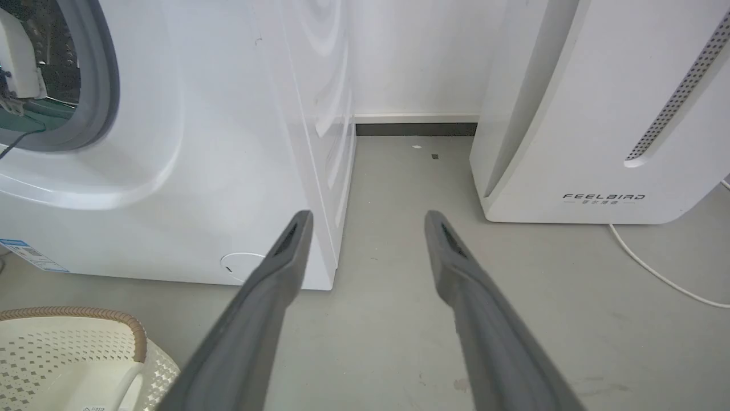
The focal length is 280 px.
The difference in camera distance, pixel x=111, y=277 minus pixel x=433, y=221, is 448 mm.
Out of pixel x=168, y=22 and pixel x=554, y=75, closest to the camera is pixel x=168, y=22.
Depth-wise, of pixel x=315, y=78 and pixel x=332, y=303, the nearer is pixel x=315, y=78.
The Euclidean distance from pixel x=332, y=303 to pixel x=554, y=75 measures 479 mm.
Pixel x=315, y=78 and pixel x=111, y=277 are 581 mm apart.
